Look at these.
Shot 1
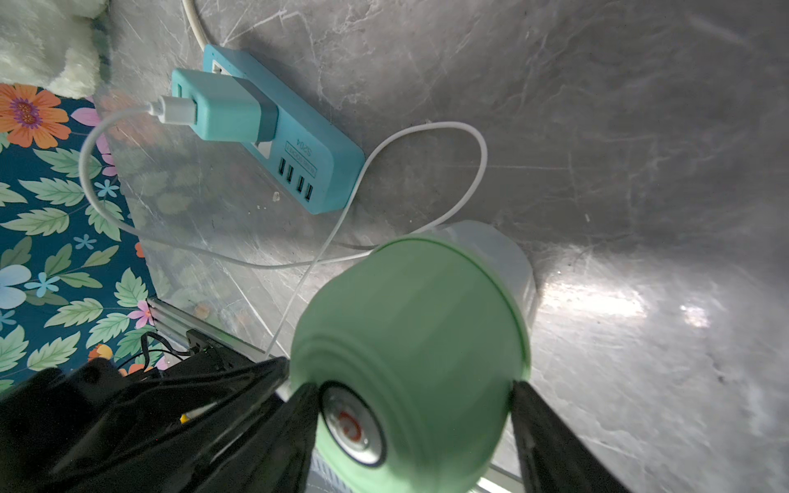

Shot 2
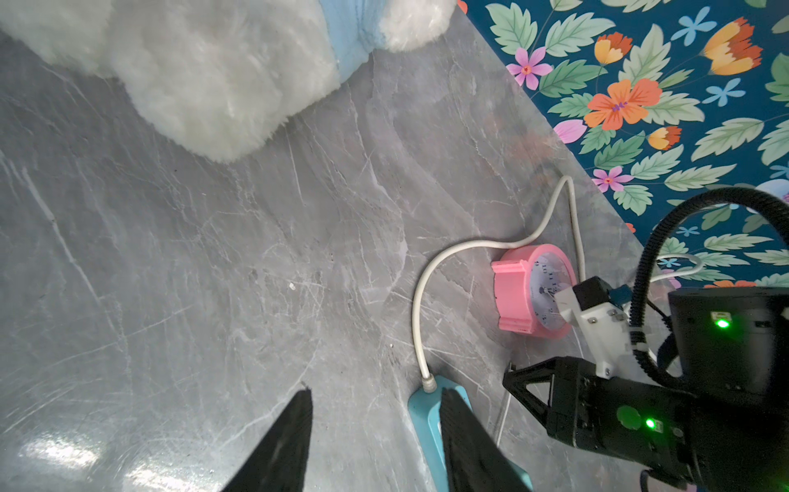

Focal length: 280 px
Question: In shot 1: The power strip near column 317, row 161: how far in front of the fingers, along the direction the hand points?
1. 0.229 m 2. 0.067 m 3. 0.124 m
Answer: 3.

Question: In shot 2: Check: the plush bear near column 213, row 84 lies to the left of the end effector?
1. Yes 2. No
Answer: 1.

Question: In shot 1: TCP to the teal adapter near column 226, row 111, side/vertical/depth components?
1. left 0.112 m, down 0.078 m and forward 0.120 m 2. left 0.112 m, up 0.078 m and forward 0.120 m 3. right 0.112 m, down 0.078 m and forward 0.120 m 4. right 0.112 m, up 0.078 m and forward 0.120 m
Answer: 2.

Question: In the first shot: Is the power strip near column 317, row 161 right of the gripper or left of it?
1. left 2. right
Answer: 1.

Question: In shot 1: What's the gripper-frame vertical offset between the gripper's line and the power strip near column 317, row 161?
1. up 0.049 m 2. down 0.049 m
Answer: 1.

